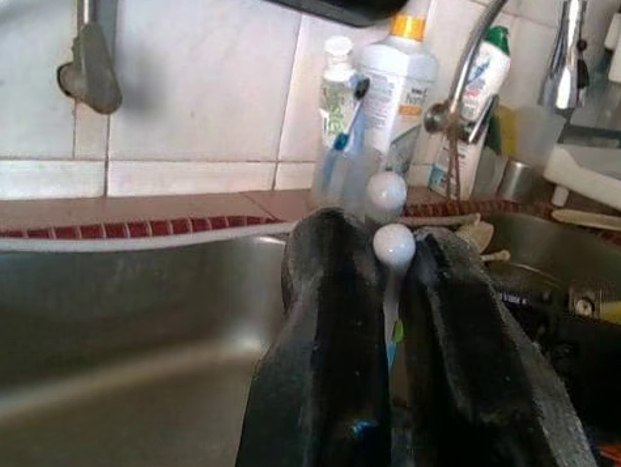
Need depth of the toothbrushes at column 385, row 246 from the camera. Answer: It's 9 centimeters away.
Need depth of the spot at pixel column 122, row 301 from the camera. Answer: It's 48 centimeters away.
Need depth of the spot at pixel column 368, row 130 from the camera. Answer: It's 62 centimeters away.
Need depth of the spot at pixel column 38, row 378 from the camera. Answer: It's 46 centimeters away.
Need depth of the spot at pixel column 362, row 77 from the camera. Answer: It's 50 centimeters away.
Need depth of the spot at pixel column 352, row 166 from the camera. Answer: It's 55 centimeters away.
